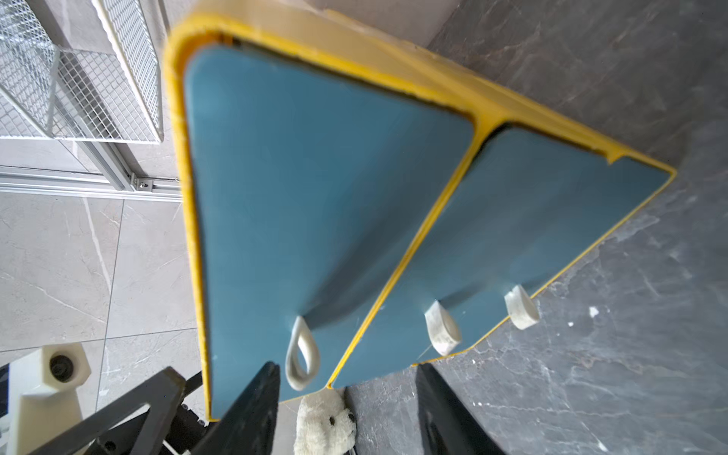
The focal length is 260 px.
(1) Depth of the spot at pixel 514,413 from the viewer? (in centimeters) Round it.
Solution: Its depth is about 21 centimeters.
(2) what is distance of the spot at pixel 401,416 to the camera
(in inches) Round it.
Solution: Roughly 13 inches.
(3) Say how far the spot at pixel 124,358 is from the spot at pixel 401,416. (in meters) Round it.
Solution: ~0.51 meters
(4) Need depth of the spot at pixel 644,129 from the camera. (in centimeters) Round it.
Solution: Close to 15 centimeters.
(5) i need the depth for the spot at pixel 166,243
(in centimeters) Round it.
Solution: Estimated at 56 centimeters.
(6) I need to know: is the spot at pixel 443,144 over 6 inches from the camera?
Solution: no
